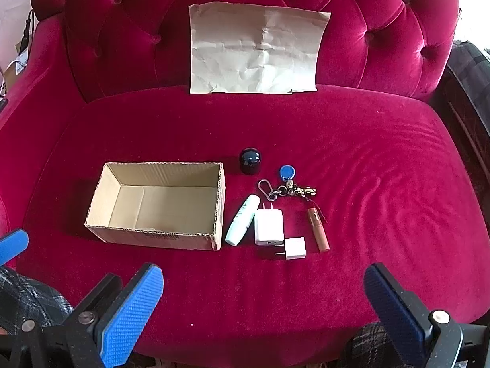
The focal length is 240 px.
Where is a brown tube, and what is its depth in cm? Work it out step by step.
Position in the image: (314, 217)
Endpoints: (311, 207), (325, 251)
Size in the image = √((325 - 311)² + (251 - 207)²) = 46 px
Actual size ≈ 7.3 cm
Depth = focal length × actual size / size in the image = 240 × 7.3 / 46 = 38.1 cm
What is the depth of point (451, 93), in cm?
64.8
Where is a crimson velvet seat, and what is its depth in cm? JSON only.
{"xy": [100, 93], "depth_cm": 55.1}
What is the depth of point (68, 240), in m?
0.340
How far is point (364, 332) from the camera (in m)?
0.263
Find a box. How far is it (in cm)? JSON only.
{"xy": [146, 204], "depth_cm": 38.5}
